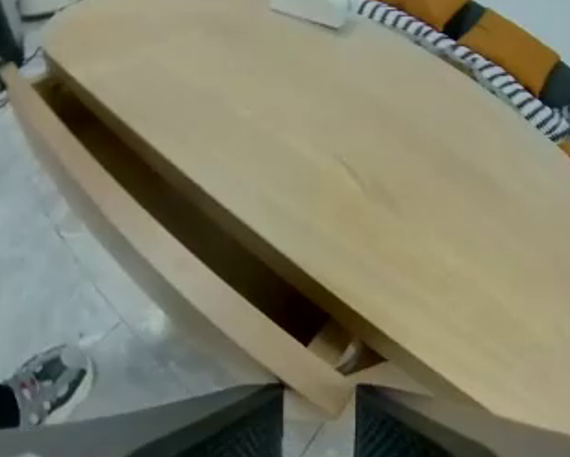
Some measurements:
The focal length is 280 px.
Which one is less deep in the scene, the orange sofa at 465,12 or the drawer at 160,259?
drawer

Which of the spot at pixel 358,98 and the spot at pixel 343,333 is at the greater distance from the camera?
spot at pixel 358,98

From where the camera stands, is the spot at pixel 426,21 or the spot at pixel 269,389 closer?
spot at pixel 269,389

What's the distance from my viewpoint to the spot at pixel 548,385, in cm? Number only.
7.9

When you look at this picture and think about how far things are from the camera, which would you say is nearer, the spot at pixel 272,332 or the spot at pixel 302,34?
spot at pixel 272,332

